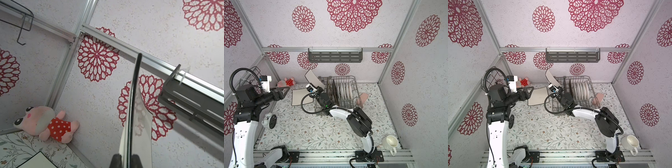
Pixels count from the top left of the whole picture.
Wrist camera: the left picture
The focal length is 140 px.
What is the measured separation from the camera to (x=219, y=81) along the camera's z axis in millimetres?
357

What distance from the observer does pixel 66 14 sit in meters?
0.556

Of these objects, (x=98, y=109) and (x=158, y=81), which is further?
(x=98, y=109)

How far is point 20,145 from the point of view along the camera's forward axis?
19.06 inches

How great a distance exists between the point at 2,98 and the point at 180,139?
60.6cm

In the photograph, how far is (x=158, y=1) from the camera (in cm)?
45.6

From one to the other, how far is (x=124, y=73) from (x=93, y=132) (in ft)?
0.833

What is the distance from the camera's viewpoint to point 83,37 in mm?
617

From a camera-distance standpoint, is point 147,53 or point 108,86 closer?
point 147,53

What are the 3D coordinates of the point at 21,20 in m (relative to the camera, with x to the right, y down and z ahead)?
(-0.275, -0.182, 0.460)

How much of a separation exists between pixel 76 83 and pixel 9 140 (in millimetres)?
283

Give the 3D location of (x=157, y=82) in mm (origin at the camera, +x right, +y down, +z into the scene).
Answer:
(152, -5, 449)

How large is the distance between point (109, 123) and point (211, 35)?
43.0 cm

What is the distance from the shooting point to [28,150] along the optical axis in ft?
1.578

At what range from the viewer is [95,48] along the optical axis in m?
0.584

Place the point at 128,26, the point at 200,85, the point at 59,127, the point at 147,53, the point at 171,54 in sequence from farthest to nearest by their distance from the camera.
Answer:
the point at 59,127 → the point at 128,26 → the point at 147,53 → the point at 171,54 → the point at 200,85

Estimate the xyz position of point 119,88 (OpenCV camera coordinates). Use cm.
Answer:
(3.0, 1.4, 52.0)

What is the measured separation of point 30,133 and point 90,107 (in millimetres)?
218

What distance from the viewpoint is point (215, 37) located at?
36.6cm

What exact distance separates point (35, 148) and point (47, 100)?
0.705 feet

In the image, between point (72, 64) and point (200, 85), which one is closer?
point (200, 85)

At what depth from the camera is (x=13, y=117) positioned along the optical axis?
58.7 centimetres

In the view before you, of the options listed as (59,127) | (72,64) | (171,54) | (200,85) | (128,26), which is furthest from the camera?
(72,64)
